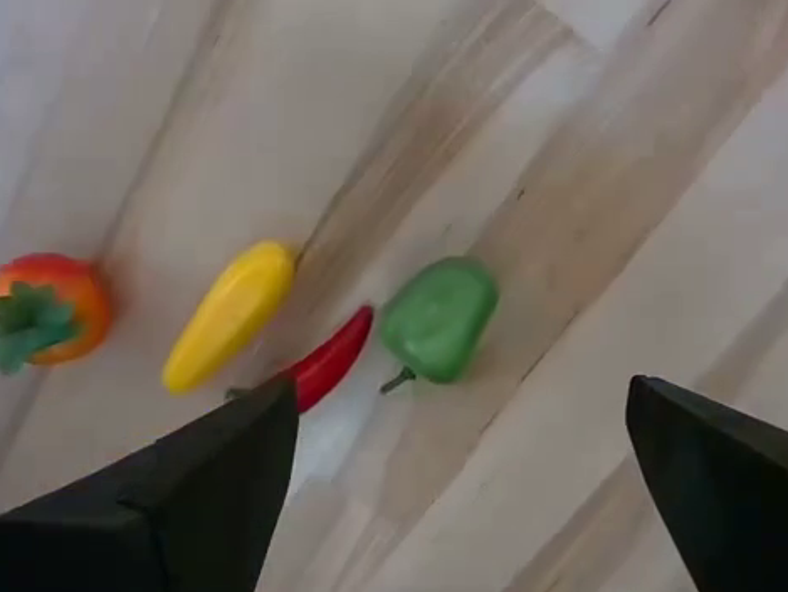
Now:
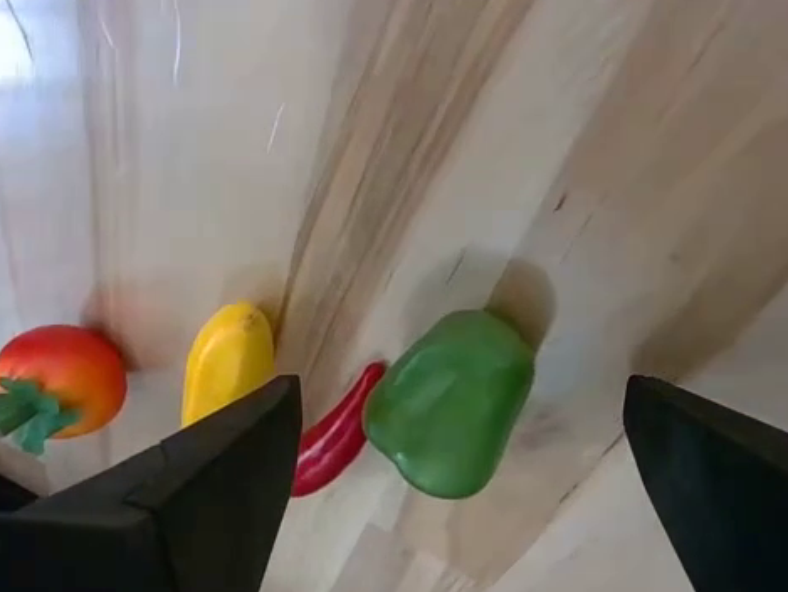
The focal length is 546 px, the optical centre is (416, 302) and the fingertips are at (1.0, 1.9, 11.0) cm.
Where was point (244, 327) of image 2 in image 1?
[277, 259]
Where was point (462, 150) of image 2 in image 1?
[466, 154]
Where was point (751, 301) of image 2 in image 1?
[618, 260]
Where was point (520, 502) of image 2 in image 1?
[448, 435]
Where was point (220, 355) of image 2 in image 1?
[250, 282]
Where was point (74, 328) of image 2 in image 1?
[73, 261]
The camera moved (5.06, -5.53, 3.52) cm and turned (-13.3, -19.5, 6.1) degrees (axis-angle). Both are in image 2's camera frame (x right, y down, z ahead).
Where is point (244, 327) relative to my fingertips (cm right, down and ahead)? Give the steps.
In image 1: (277, 259)
Lens distortion: small
Corrected for the turn = (277, 259) rotated by (13.3, 19.5, -6.1) degrees = (454, 134)
Parallax in x = 454 - 244 = 210 px
Pixels from centre = 454 - 416 = 38 px
Depth = (focal length · move right - pixels from centre · move ahead) / parallax = (546 · 5.06 - 38 · 3.52) / 210 = (2762.76 - 133.76) / 210 = 2629 / 210 = 12.5 cm
Right of the camera = (x - centre x) · depth / focal length = (244 - 416) · 12.5 / 546 = -3.9 cm
Down from the camera = (y - centre y) · depth / focal length = (327 - 302) · 12.5 / 546 = 0.6 cm
From the fingertips = (right, down, depth) - fingertips = (-3.9, 0.6, 12.5) - (1.0, 1.9, 11.0) = (-4.9, -1.3, 1.5) cm
Between the fingers? no
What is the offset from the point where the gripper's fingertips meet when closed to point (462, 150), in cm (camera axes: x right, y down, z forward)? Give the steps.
In image 1: (466, 154)
Lens distortion: small
Corrected for the turn = (466, 154) rotated by (13.3, 19.5, -6.1) degrees = (657, -35)
Parallax in x = 657 - 462 = 195 px
Pixels from centre = 657 - 416 = 241 px
Depth = (focal length · move right - pixels from centre · move ahead) / parallax = (546 · 5.06 - 241 · 3.52) / 195 = (2762.76 - 848.32) / 195 = 1914.44 / 195 = 9.8 cm
Right of the camera = (x - centre x) · depth / focal length = (462 - 416) · 9.8 / 546 = 0.8 cm
Down from the camera = (y - centre y) · depth / focal length = (150 - 302) · 9.8 / 546 = -2.7 cm
From the fingertips = (right, down, depth) - fingertips = (0.8, -2.7, 9.8) - (1.0, 1.9, 11.0) = (-0.2, -4.6, -1.2) cm
Between the fingers? no
